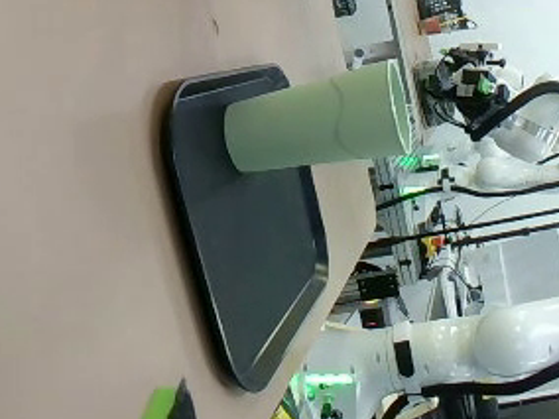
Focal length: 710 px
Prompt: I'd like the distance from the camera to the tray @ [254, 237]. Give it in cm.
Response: approximately 67.5 cm

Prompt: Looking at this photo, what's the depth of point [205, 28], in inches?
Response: approximately 25.2 in

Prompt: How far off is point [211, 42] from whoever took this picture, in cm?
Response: approximately 65.6 cm

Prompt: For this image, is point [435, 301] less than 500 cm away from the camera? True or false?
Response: true

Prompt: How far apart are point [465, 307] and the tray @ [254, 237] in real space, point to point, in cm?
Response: approximately 231.1 cm

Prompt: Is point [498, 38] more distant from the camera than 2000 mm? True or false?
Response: true

